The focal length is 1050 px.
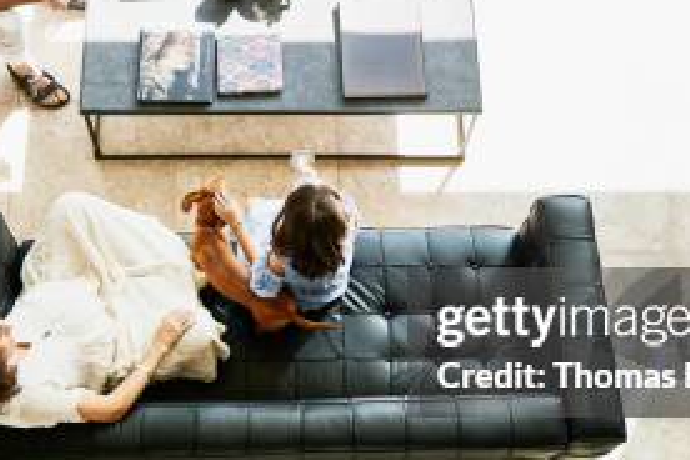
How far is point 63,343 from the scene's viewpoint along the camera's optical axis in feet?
8.91

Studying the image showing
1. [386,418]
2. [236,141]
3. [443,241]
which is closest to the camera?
[386,418]

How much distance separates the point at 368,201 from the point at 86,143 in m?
1.06

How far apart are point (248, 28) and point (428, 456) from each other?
5.03ft

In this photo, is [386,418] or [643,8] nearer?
[386,418]

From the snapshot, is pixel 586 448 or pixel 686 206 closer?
pixel 586 448

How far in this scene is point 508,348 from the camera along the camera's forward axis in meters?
3.10

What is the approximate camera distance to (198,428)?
2.61 metres

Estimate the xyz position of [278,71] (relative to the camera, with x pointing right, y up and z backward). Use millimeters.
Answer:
(-216, 514, -3370)

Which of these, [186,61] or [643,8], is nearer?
[186,61]

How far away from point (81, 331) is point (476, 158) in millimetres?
1715

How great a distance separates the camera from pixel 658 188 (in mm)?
3906

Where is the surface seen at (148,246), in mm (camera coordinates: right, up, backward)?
(-560, -46, -2965)

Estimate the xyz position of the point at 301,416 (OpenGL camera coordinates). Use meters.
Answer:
(-0.11, -0.46, -2.63)

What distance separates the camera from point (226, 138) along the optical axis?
3.86 metres

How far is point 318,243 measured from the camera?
257 centimetres

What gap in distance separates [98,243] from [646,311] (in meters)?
1.91

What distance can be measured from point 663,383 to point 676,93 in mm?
1147

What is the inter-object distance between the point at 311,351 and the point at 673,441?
1.28 meters

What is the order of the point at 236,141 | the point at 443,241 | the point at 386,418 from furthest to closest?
the point at 236,141 → the point at 443,241 → the point at 386,418

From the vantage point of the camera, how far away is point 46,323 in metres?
2.77

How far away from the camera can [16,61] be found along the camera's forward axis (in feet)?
12.1

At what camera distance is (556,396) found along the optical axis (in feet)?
9.06
